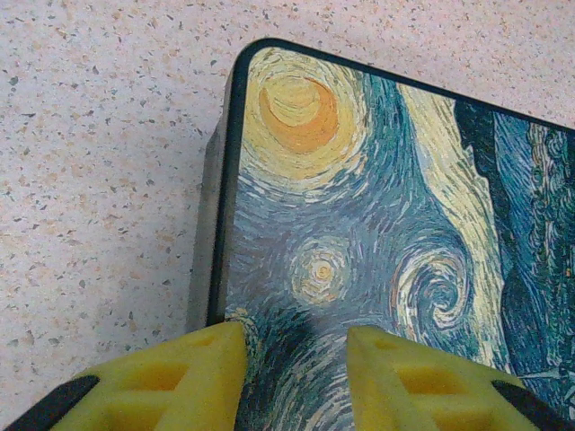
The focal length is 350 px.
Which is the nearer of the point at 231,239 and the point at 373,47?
the point at 231,239

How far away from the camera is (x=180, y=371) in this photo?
0.070 meters

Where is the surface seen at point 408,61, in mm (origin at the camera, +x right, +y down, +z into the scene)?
(83, -105, 238)

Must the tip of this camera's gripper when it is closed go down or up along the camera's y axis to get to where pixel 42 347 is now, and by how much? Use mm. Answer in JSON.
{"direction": "down", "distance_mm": 23}

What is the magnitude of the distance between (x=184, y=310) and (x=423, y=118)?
0.447ft

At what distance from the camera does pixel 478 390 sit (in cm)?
6.0

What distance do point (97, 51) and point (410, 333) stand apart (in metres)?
0.187

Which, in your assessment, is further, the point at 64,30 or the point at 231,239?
the point at 64,30

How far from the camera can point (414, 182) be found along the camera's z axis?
0.124 metres

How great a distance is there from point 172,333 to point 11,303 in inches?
2.67

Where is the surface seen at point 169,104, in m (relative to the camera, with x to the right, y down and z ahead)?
(-0.061, -0.057, 0.179)

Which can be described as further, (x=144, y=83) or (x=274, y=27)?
(x=274, y=27)

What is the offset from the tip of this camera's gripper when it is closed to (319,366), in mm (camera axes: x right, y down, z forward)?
(8, 11, 11)

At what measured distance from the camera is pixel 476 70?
0.260 m

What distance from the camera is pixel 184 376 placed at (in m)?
0.064

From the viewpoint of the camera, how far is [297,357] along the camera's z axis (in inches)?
4.03

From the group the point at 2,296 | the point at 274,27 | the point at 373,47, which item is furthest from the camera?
the point at 373,47

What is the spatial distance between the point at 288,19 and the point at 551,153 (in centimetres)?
15.7

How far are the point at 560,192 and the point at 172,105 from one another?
18.7 centimetres

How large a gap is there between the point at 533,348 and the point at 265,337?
0.110 metres

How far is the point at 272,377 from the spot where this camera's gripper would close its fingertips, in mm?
14

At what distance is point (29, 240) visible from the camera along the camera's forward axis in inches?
5.95

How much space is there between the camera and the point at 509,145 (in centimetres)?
14.4

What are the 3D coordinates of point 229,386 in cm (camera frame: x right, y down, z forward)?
(-1.4, 4.0, 8.2)

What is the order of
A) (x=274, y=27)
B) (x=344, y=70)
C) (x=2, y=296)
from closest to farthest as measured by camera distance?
(x=344, y=70) → (x=2, y=296) → (x=274, y=27)

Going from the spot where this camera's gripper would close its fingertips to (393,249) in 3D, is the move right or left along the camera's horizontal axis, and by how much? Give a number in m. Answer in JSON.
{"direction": "right", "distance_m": 0.034}

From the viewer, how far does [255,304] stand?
10.0 centimetres
